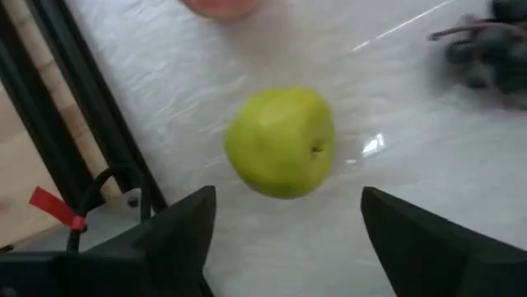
An arm moving in from the image's right side grabs the first object it reaches horizontally. Which is it, the dark fruit located at (462, 49) or the yellow-green fruit located at (281, 131)? -> the dark fruit
If a list named the dark fruit located at (462, 49) as the compact one and the yellow-green fruit located at (281, 131) as the bulky one, would the list contain an error? -> no
Along the camera's left-right direction, which way would the dark fruit located at (462, 49) have to move to get closer to the yellow-green fruit located at (281, 131): left or right? -> left
For a close-range photo scan at the same distance, which of the yellow-green fruit located at (281, 131) or the dark fruit located at (462, 49) would take fewer shots to cover completely? -> the dark fruit
